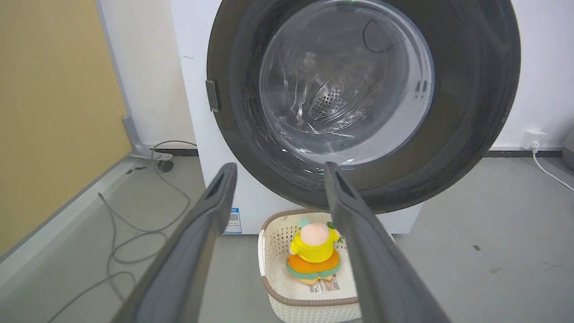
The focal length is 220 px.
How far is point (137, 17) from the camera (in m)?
0.852
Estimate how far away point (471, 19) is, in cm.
29.6
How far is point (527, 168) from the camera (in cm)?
105.7
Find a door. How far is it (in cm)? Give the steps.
Pixel: (470, 135)
Endpoints: (210, 106), (511, 106)
Size in pixels = 511 − 210 = 301 px
True size ≈ 49.5 cm
Depth = focal length × true size ÷ size in pixels = 220 × 49.5 ÷ 301 = 36.2 cm
